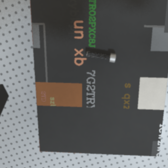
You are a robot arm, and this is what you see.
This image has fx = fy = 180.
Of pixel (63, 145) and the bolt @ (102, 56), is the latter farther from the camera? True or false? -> False
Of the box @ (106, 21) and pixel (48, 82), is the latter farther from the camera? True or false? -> True
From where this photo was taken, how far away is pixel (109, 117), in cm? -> 21.0 centimetres
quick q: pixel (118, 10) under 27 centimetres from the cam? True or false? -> True
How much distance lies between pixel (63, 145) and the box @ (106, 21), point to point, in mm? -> 152 millimetres
